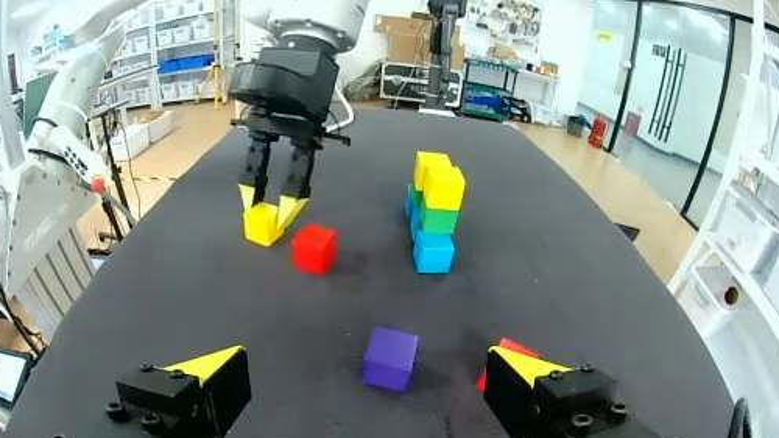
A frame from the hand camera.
Q: Along the viewing direction, how far away is the green cubes located at <435, 217> in inches?
A: 11.4 inches.
Q: Would you mind estimating how wide the purple cube located at <390, 357> is in inches?
A: Somewhere near 1.2 inches.
Q: What is the distance between the camera and the blue cubes located at <432, 251> in inches?
A: 11.5 inches from the camera.
